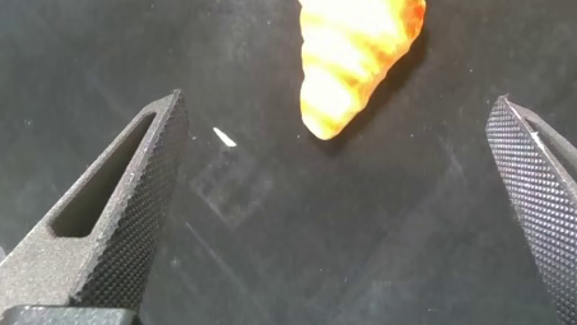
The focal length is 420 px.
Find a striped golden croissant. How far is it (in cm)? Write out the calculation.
Position in the image: (362, 1)
Opposite edges: (302, 32), (419, 29)
Apparent size = √((419 − 302)² + (32 − 29)²) = 117 px
Real size ≈ 7.5 cm
Depth = focal length × real size ÷ apparent size = 420 × 7.5 ÷ 117 = 26.9 cm
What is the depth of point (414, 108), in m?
0.273
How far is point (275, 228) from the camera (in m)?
0.280
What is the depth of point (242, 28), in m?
0.322
